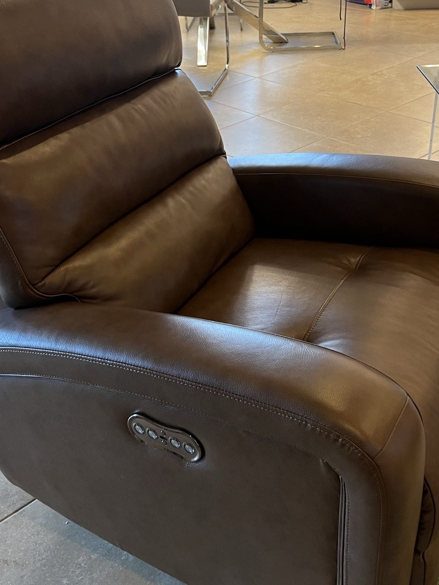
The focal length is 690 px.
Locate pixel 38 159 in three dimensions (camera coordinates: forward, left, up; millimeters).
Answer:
(1136, 301, 221)

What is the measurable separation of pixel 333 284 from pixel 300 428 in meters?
0.57

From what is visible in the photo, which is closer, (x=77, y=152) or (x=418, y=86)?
(x=77, y=152)

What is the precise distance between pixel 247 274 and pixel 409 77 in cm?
286

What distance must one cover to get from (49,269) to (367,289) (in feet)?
1.92

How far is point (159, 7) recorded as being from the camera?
4.57 ft

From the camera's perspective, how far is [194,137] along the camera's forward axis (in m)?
1.47

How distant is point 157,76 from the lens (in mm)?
1449

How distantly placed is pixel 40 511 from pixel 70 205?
0.69m

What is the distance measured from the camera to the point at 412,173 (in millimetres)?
1419

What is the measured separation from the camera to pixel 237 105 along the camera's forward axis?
11.7 ft

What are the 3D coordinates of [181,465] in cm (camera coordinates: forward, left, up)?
(100, 5, -24)

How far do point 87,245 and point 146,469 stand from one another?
40 cm

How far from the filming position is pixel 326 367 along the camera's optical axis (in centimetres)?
86

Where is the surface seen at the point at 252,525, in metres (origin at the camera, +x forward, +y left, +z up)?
(0.99, -0.05, -0.33)

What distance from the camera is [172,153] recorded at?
4.60 ft

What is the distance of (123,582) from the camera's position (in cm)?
133

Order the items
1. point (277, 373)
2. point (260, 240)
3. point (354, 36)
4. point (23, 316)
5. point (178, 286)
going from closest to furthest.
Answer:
point (277, 373) < point (23, 316) < point (178, 286) < point (260, 240) < point (354, 36)

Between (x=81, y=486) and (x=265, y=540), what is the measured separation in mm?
351

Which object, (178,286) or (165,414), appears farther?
(178,286)

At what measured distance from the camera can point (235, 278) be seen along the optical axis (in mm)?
1403

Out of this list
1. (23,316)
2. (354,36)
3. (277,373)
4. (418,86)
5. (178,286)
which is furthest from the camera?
(354,36)

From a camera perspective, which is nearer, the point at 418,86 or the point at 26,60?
the point at 26,60
